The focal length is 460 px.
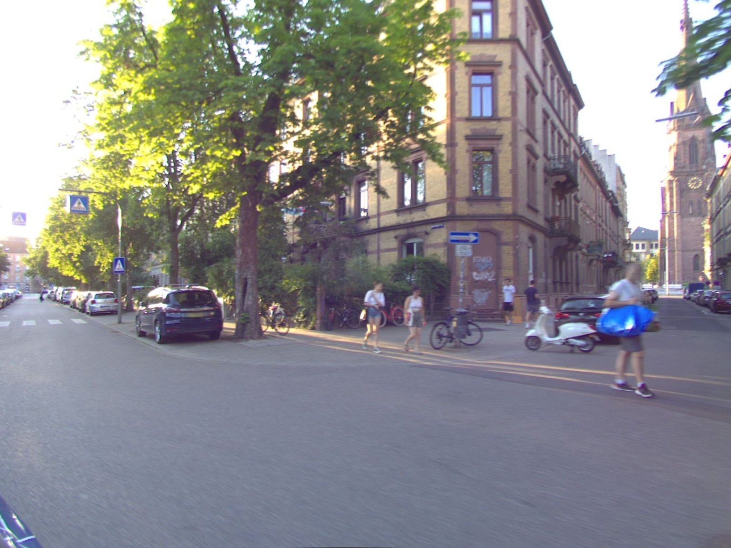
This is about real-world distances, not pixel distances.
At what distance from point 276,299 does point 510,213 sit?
10.9 meters

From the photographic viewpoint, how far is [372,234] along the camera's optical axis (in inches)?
987

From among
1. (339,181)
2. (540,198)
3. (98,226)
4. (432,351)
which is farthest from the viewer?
(98,226)

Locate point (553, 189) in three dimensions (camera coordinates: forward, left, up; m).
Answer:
(27.39, -11.13, 4.88)

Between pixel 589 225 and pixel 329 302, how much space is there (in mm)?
34122

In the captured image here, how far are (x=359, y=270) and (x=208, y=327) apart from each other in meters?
6.78

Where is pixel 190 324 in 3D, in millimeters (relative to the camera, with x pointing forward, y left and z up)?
(12937, 5023, -1392)

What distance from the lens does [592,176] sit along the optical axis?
4380cm

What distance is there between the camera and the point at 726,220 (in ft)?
190

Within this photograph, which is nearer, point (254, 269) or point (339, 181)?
point (254, 269)

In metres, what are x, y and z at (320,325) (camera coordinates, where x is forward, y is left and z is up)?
(15.85, 1.56, -1.74)

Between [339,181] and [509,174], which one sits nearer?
[339,181]

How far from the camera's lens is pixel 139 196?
23407 mm

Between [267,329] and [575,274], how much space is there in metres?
24.7

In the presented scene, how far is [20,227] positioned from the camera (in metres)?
25.0

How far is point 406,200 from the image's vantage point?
2369 cm

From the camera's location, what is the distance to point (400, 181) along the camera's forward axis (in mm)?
23276

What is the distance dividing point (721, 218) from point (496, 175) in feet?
189

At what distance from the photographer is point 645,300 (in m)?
6.76

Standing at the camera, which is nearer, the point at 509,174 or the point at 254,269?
the point at 254,269

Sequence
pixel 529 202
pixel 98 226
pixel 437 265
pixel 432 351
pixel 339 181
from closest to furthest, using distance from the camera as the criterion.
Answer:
pixel 432 351, pixel 339 181, pixel 437 265, pixel 529 202, pixel 98 226

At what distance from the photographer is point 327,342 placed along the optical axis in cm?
1300

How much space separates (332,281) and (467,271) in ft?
22.4
